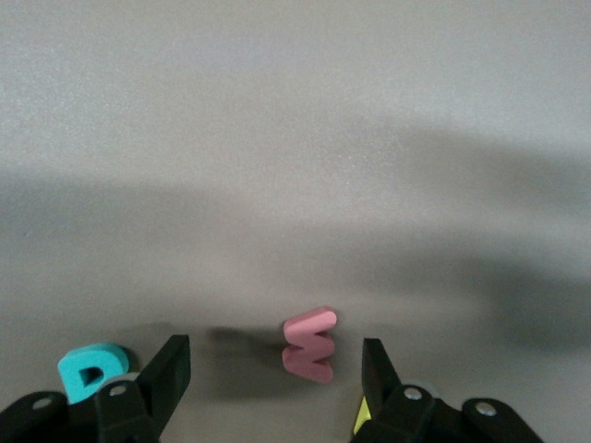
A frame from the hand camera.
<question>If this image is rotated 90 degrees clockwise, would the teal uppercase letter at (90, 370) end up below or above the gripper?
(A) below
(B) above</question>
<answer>(B)</answer>
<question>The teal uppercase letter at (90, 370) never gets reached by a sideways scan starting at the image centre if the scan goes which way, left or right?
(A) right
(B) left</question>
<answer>(A)</answer>
